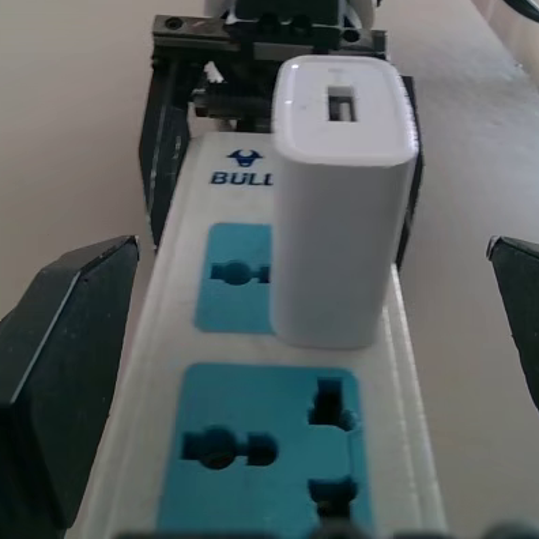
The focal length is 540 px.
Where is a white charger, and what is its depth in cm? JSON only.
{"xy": [342, 193], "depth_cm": 8.3}
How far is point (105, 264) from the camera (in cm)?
8.7
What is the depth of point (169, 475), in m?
0.084
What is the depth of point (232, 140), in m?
0.154
